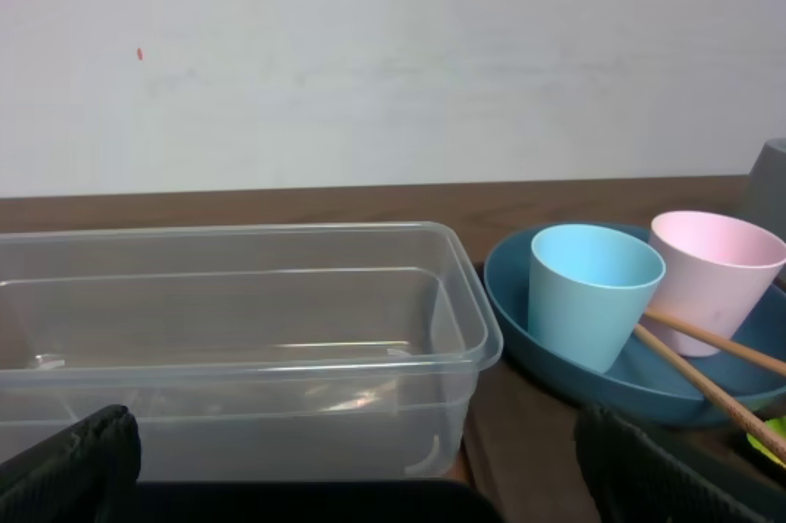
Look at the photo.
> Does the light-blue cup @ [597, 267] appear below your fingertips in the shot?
No.
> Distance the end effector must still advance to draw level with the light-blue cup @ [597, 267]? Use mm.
218mm or so.
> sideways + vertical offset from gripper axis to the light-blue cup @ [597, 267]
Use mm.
It's 165mm right and 74mm down in the gripper's frame.
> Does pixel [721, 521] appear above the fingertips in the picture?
No.
